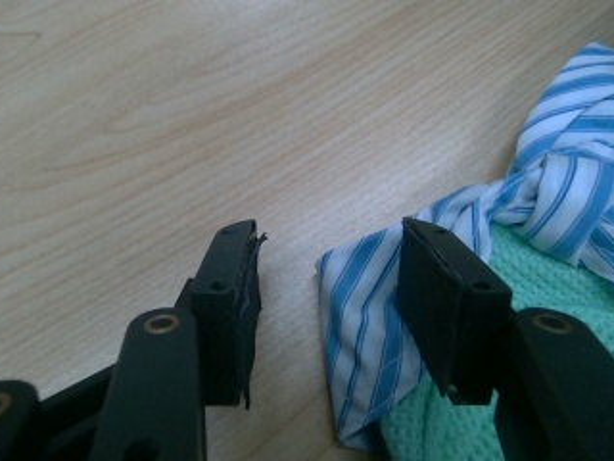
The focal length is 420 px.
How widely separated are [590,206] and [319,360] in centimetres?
7.5

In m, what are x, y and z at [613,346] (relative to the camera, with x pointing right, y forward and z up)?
(0.063, 0.089, -0.024)

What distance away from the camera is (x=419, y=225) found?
0.289 feet

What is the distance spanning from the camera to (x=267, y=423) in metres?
0.102

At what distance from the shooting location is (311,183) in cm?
12.5

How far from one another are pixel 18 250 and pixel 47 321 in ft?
0.076

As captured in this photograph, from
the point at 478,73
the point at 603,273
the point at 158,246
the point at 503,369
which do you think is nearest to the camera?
the point at 503,369

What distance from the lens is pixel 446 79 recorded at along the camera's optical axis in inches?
5.53

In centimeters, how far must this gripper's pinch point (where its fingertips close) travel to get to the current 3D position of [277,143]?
4.0

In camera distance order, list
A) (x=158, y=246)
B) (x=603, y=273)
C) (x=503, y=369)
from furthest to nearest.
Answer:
(x=158, y=246)
(x=603, y=273)
(x=503, y=369)

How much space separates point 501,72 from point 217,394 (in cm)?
13.5

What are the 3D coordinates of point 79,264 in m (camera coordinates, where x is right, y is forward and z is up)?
(-0.064, 0.113, -0.009)

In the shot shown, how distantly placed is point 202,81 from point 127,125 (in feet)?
0.093

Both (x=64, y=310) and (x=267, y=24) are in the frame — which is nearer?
(x=64, y=310)

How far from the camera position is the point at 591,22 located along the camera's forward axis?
0.499 ft

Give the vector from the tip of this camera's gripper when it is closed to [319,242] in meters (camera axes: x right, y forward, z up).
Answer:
(-0.001, 0.006, 0.003)

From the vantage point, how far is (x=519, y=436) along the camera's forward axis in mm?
64

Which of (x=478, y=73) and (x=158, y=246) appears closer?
(x=158, y=246)

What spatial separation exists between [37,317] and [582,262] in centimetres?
13.4

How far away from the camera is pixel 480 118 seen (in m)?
0.136

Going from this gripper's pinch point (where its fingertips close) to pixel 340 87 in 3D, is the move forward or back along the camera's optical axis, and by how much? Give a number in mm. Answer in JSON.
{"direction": "forward", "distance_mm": 25}

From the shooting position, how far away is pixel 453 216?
0.321 ft

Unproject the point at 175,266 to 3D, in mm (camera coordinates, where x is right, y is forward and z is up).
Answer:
(-37, 114, -10)

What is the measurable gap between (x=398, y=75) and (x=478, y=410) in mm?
104

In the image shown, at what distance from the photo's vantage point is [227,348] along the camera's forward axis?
0.070 m

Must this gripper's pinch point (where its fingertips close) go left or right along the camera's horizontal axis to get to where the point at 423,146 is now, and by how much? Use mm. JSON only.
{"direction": "right", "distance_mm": 32}

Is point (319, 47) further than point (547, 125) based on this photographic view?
Yes
